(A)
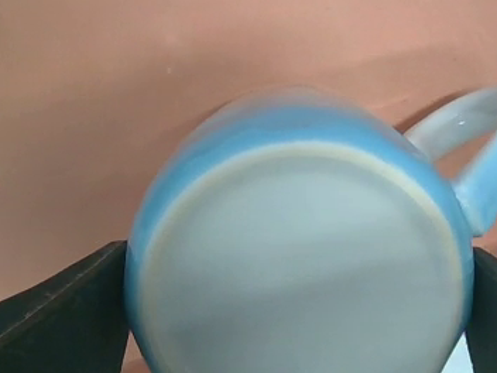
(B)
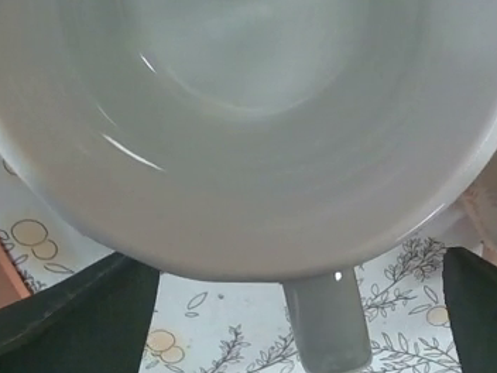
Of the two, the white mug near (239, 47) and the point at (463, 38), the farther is the white mug near (239, 47).
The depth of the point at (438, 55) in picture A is 19.7 cm.
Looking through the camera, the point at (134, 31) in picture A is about 19.7 cm away.
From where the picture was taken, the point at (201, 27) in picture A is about 19.7 cm away.
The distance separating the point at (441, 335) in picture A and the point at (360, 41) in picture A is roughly 11.7 cm.
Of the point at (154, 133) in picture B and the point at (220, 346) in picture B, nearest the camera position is the point at (154, 133) in picture B.
